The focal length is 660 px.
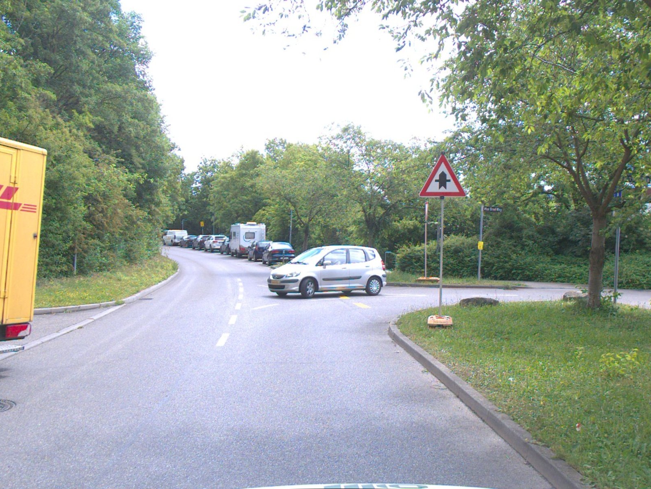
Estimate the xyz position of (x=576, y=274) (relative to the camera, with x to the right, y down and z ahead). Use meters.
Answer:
(9.99, 1.15, 25.89)

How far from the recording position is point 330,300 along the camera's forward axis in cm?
1876

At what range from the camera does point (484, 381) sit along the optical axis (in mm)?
7007

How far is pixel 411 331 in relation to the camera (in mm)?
10705

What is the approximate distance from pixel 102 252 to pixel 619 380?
20732 millimetres

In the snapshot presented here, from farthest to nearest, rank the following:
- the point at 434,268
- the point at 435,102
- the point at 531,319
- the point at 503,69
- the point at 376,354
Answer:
the point at 434,268
the point at 531,319
the point at 376,354
the point at 435,102
the point at 503,69

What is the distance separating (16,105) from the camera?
738 inches

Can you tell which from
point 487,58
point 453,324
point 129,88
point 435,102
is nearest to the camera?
point 487,58

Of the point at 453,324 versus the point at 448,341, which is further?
the point at 453,324

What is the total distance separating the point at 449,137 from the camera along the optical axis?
516 inches

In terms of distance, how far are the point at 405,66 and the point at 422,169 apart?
596 cm

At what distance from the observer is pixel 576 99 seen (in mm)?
6716

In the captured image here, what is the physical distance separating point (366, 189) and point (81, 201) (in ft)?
36.3

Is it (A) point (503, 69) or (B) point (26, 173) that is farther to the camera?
(B) point (26, 173)

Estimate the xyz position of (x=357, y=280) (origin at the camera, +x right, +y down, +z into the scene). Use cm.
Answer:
(98, 106, 2021)

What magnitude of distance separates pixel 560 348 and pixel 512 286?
50.4 ft

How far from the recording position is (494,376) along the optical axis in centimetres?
716

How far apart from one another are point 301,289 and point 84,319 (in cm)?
736

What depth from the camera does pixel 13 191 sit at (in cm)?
758

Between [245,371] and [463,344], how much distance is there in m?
3.18

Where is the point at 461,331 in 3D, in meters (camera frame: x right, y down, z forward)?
(2.21, 1.35, 10.62)

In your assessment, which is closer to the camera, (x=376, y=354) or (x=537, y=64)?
(x=537, y=64)

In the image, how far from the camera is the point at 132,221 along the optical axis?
25.6m
